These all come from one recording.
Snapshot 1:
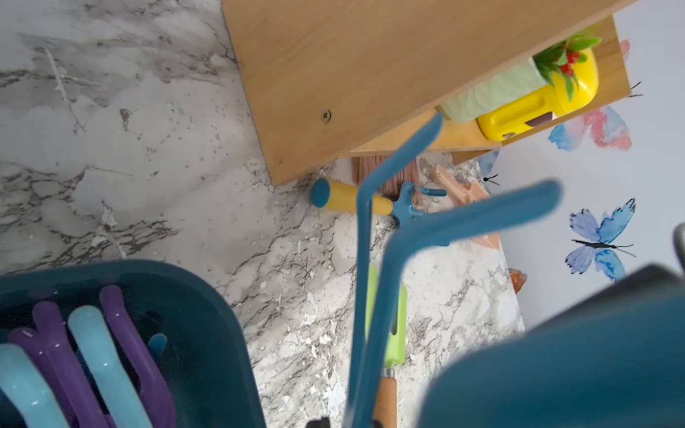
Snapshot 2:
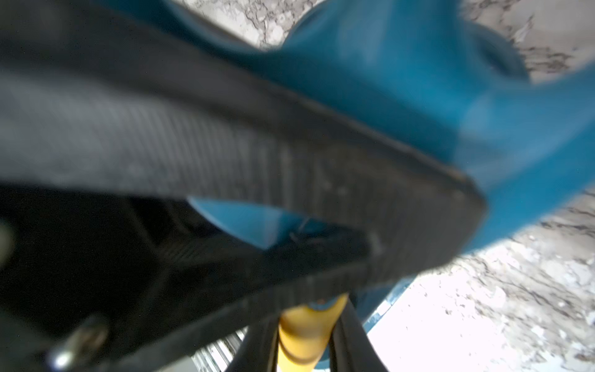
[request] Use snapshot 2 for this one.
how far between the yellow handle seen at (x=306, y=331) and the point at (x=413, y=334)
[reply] 17.8 cm.
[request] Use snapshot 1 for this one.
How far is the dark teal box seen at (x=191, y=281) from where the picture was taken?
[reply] 15.2 cm.
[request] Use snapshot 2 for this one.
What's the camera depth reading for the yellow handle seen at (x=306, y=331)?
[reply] 5.7 cm.
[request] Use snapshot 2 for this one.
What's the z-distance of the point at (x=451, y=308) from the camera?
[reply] 16.5 cm.
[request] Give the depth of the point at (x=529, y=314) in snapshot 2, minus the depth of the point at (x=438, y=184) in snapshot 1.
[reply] -35.4 cm.
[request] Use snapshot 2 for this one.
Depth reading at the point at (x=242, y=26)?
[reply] 28.4 cm.
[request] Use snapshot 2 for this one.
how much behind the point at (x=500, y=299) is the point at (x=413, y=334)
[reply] 3.1 cm.
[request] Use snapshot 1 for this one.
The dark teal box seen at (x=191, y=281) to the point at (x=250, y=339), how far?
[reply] 10.0 cm.
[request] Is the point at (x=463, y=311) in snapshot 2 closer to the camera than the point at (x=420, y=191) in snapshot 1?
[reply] Yes.
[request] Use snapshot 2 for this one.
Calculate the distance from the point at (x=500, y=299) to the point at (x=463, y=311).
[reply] 2.5 cm.
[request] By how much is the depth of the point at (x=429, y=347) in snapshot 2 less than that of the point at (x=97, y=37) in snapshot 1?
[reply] 4.1 cm.
